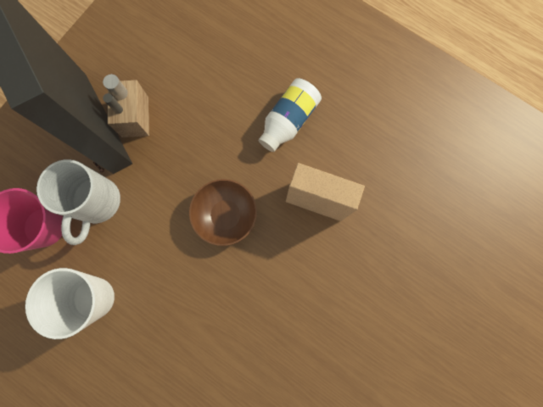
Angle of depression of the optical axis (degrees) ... 80
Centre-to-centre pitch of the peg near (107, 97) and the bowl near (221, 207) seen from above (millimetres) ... 211
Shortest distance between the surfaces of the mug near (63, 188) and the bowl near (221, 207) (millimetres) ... 116
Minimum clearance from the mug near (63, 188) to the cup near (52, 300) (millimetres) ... 38
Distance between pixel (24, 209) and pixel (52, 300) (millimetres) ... 150
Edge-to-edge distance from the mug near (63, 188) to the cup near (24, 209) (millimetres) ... 6
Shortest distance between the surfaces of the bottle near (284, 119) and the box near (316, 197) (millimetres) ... 51
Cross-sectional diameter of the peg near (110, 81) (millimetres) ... 21
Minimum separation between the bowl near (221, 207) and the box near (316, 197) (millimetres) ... 46
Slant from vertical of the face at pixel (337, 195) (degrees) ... 90
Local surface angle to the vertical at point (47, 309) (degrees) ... 8
